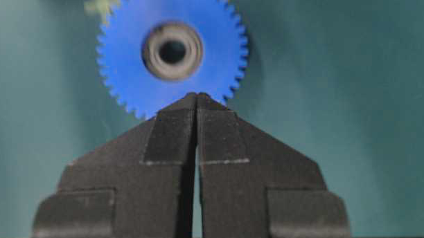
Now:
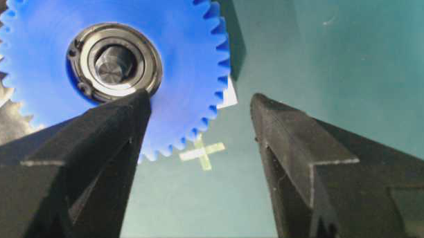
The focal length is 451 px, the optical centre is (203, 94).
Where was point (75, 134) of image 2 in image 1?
on the gripper
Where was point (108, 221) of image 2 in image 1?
on the gripper
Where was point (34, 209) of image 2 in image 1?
on the gripper
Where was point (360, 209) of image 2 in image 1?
on the gripper
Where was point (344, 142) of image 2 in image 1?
on the gripper
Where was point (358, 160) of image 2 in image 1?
on the gripper
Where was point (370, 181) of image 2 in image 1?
on the gripper
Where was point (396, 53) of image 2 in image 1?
out of view
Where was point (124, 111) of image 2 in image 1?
on the gripper
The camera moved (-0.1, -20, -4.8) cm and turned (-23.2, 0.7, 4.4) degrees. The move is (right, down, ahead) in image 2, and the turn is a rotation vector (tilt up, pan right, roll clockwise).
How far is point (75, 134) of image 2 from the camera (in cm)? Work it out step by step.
In image 1: it moves with the camera, so can't triangulate
Depth by eye ≈ 10.8 cm
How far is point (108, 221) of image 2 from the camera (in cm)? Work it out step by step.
In image 1: it moves with the camera, so can't triangulate
Depth by eye ≈ 12.5 cm
